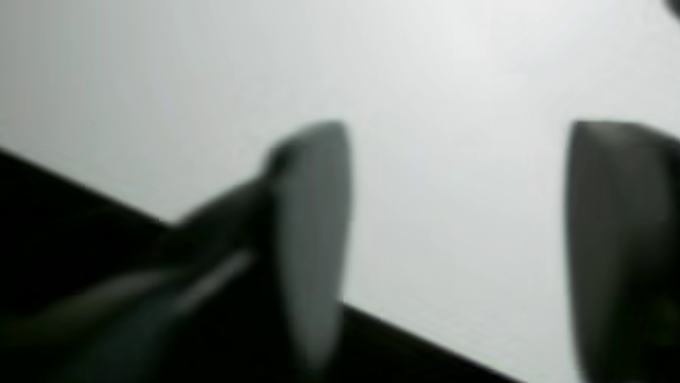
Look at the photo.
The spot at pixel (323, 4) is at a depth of 8 in.
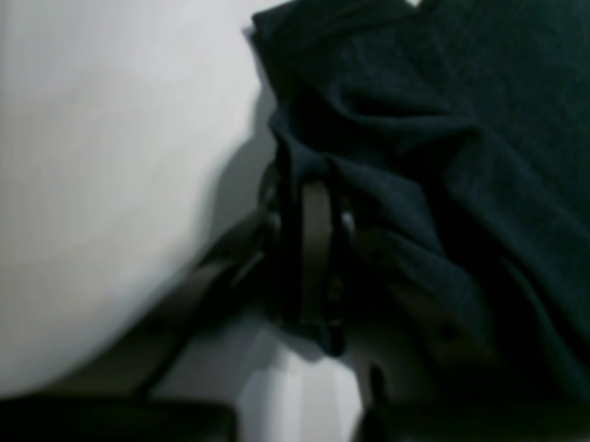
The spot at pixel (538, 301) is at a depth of 5 in.
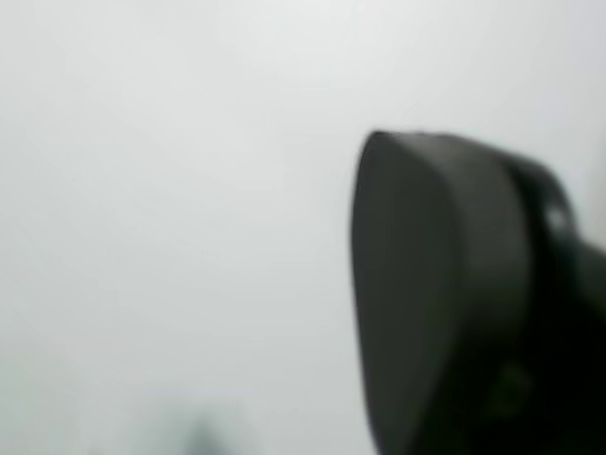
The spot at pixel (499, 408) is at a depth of 3 in.
